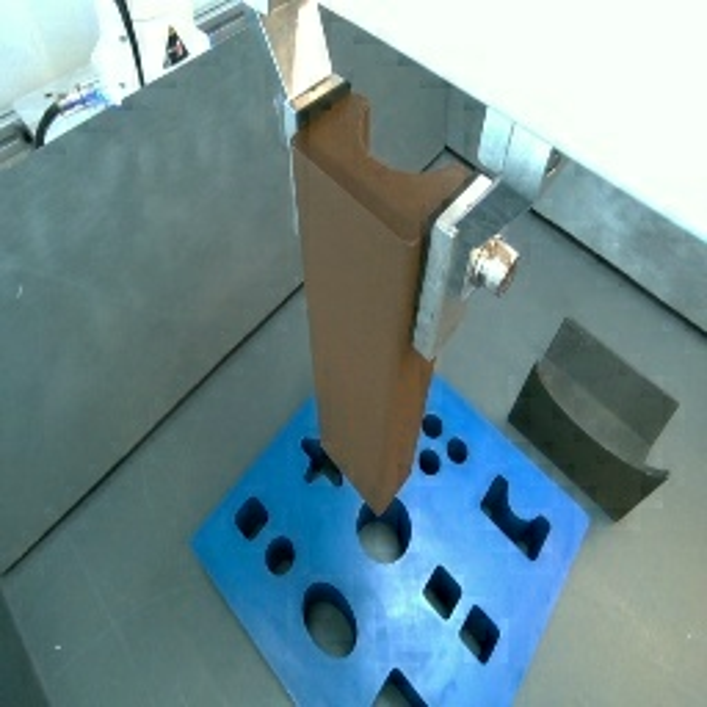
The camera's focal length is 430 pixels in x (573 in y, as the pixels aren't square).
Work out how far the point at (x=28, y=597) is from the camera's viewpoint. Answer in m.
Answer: approx. 0.360m
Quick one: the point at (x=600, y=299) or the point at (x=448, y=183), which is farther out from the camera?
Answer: the point at (x=600, y=299)
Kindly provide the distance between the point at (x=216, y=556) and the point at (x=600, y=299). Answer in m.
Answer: approx. 0.480m
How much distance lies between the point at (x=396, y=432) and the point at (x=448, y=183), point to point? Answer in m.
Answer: approx. 0.085m
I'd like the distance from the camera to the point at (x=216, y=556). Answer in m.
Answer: approx. 0.331m
